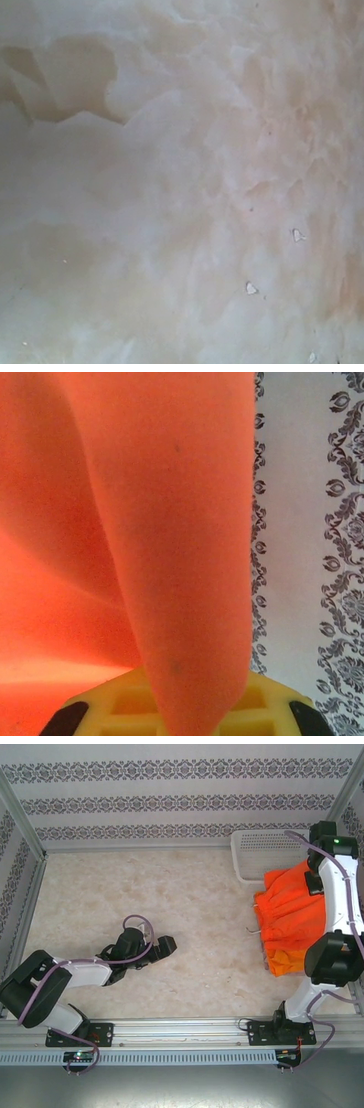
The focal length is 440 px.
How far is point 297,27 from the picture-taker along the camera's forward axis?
243mm

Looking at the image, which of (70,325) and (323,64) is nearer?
(70,325)

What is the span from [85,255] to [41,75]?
2.16 inches

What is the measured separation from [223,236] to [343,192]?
0.139 m

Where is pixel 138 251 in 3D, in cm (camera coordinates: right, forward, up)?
(-1.5, 14.9, -2.4)

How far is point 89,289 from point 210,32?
0.114 metres

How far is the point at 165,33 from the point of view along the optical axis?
15.9 cm

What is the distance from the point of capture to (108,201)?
13.9cm

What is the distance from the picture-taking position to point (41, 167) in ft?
0.395

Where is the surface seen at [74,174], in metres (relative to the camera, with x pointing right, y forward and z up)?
(-0.032, 0.129, 0.002)

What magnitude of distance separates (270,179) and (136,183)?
0.092 m

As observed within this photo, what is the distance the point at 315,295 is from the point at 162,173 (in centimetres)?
14.6

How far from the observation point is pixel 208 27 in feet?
0.589

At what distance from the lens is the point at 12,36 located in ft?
0.371

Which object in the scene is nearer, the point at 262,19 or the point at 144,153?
the point at 144,153

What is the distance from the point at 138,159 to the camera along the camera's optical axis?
149 mm

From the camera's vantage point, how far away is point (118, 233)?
0.467ft

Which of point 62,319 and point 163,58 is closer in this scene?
point 62,319

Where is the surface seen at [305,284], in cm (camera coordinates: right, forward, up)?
(6.8, 24.7, -5.7)

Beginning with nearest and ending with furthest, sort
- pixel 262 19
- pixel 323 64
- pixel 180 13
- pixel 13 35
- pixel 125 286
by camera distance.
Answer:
1. pixel 13 35
2. pixel 125 286
3. pixel 180 13
4. pixel 262 19
5. pixel 323 64

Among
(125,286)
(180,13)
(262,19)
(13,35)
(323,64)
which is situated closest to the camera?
(13,35)

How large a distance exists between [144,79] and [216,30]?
52mm

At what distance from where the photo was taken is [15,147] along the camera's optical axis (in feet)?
0.375
